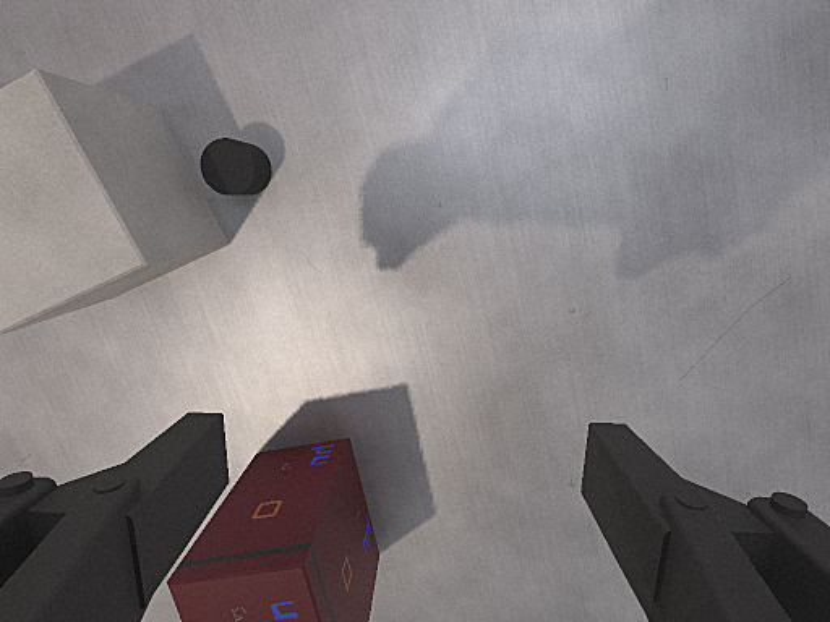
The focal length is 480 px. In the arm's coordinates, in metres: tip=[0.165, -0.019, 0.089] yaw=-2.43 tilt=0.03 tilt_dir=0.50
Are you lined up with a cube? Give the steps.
Cube: pixel (89, 198)
Where the gripper would land: (420, 335)
Offset right in the picture ≈ -0.091 m
Offset up in the picture ≈ 0.054 m
Picture right, in the arm's axes = (cos(yaw), sin(yaw)) = (cos(-2.43), sin(-2.43)) = (-0.757, -0.653)
Picture up, in the arm's axes = (-sin(yaw), cos(yaw)) = (0.653, -0.757)
Move = offset right · picture right + offset up · picture up = -0.091 · (-0.757, -0.653) + 0.054 · (0.653, -0.757) = (0.104, 0.019) m
New position = tip + move = (0.165, -0.019) + (0.104, 0.019) = (0.269, 0.000) m
Length of the move = √(0.104² + 0.019²) = 0.106 m
Lined up (within 0.02 m)? 0.106 ≥ 0.02, so no
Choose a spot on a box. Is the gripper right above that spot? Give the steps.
Box: pixel (284, 545)
Where the gripper would land: (420, 335)
Offset right in the picture ≈ -0.038 m
Offset up in the picture ≈ -0.049 m
Picture right, in the arm's axes = (cos(yaw), sin(yaw)) = (cos(-2.43), sin(-2.43)) = (-0.757, -0.653)
Picture up, in the arm's axes = (-sin(yaw), cos(yaw)) = (0.653, -0.757)
Move = offset right · picture right + offset up · picture up = -0.038 · (-0.757, -0.653) + (-0.049) · (0.653, -0.757) = (-0.003, 0.062) m
New position = tip + move = (0.165, -0.019) + (-0.003, 0.062) = (0.162, 0.043) m
Length of the move = √((-0.003)² + 0.062²) = 0.062 m
Lined up (within 0.02 m)? 0.062 ≥ 0.02, so no
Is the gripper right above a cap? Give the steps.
Cap: pixel (235, 167)
Where the gripper would land: (420, 335)
Offset right in the picture ≈ -0.064 m
Offset up in the picture ≈ 0.065 m
Picture right, in the arm's axes = (cos(yaw), sin(yaw)) = (cos(-2.43), sin(-2.43)) = (-0.757, -0.653)
Picture up, in the arm's axes = (-sin(yaw), cos(yaw)) = (0.653, -0.757)
Move = offset right · picture right + offset up · picture up = -0.064 · (-0.757, -0.653) + 0.065 · (0.653, -0.757) = (0.091, -0.007) m
New position = tip + move = (0.165, -0.019) + (0.091, -0.007) = (0.256, -0.026) m
Length of the move = √(0.091² + (-0.007)²) = 0.091 m
Lined up (within 0.02 m)? 0.091 ≥ 0.02, so no
